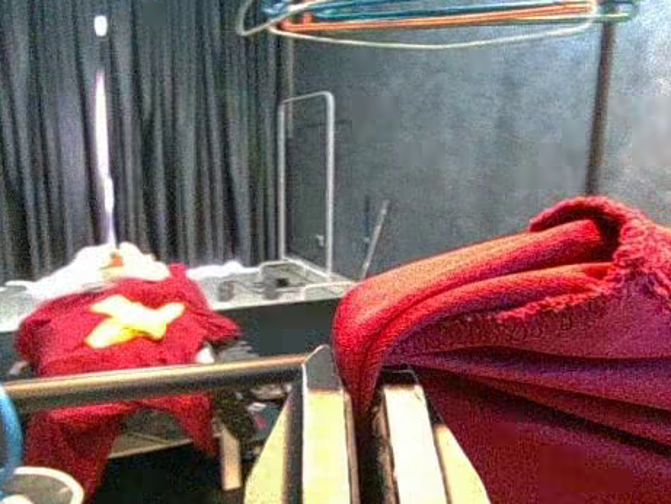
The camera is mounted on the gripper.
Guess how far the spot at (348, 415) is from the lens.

approximately 78mm

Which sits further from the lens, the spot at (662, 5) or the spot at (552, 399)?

the spot at (662, 5)

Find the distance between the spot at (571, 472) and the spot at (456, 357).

approximately 38mm

